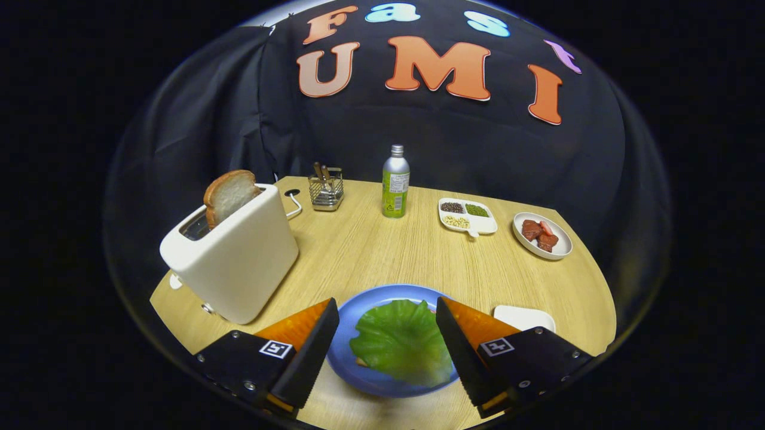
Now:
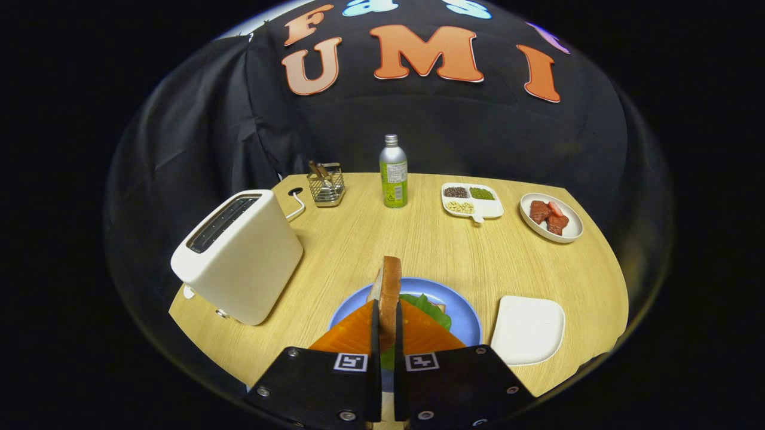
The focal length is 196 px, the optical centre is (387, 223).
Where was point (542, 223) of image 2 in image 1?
[534, 241]
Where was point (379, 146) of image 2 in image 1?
[384, 156]
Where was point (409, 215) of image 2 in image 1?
[406, 226]
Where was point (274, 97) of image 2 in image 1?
[282, 95]
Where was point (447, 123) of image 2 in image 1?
[449, 139]
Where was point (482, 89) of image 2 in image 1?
[486, 108]
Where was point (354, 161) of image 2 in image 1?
[353, 169]
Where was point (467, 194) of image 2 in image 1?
[463, 210]
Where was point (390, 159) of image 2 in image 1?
[394, 169]
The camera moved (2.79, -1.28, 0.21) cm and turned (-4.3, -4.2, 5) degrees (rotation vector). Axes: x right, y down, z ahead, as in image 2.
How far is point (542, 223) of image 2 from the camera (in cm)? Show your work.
In image 1: (534, 241)
Lens distortion: too large to triangulate
Depth ≈ 39.3 cm
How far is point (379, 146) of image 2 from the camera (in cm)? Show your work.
In image 1: (384, 156)
Lens distortion: too large to triangulate
Depth ≈ 72.3 cm
